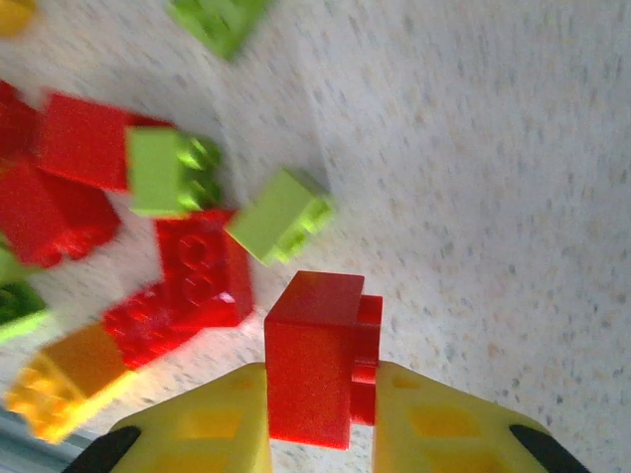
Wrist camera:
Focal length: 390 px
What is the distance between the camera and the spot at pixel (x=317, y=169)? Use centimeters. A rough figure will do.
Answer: 16 cm
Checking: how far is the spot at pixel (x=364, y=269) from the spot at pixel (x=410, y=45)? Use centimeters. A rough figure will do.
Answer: 9 cm
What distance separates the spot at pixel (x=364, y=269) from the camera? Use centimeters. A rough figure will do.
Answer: 17 cm
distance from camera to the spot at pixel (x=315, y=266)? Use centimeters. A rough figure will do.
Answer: 17 cm
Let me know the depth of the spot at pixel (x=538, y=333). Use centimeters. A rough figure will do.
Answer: 16 cm
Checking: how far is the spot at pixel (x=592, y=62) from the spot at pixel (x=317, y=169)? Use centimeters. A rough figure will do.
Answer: 11 cm
